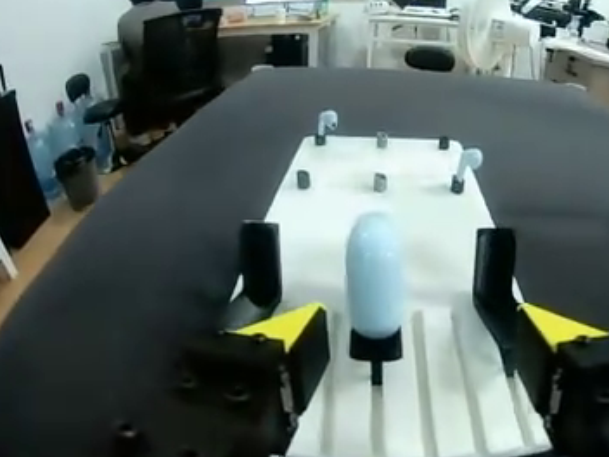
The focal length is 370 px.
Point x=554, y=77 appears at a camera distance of 133.1 centimetres.
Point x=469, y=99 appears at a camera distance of 46.3 centimetres.
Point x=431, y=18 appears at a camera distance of 165.2 centimetres.
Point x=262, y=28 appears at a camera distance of 178.7 centimetres.
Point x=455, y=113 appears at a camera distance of 41.9 centimetres.
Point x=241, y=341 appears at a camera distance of 9.0 centimetres.
